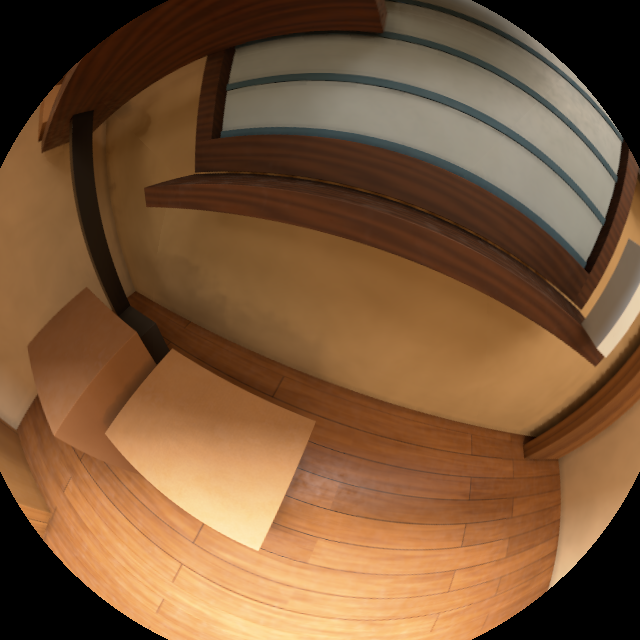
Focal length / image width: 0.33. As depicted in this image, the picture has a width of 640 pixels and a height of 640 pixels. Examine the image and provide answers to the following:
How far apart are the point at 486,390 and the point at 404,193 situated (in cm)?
98.6

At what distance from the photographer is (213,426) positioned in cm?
48.0

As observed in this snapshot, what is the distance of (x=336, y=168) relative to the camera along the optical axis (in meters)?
0.370

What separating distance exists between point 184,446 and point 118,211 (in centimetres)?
155.0

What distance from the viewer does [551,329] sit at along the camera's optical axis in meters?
0.251

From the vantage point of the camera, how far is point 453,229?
0.333 m

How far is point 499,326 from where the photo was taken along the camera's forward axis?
0.588 meters

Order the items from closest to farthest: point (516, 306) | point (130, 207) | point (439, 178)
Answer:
point (516, 306), point (439, 178), point (130, 207)

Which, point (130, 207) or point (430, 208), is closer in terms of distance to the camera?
point (430, 208)

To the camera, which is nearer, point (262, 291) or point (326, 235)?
point (326, 235)

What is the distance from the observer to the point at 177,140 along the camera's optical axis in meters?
0.505

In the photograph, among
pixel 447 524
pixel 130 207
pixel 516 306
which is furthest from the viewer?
pixel 130 207

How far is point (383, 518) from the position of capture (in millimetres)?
615

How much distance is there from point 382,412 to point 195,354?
3.615ft

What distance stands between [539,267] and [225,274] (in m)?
1.117

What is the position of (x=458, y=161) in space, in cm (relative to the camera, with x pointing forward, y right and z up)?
(28.4, 28.2, 32.3)

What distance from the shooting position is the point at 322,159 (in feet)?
1.196

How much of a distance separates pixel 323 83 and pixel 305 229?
447 mm

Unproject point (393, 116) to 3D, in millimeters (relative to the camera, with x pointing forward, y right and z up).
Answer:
(271, 148, 409)

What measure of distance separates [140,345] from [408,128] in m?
0.923

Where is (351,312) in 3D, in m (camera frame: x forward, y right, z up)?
(0.786, 0.117, 0.028)

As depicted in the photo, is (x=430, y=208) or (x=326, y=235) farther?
(x=326, y=235)

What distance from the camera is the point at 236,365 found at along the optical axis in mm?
1101
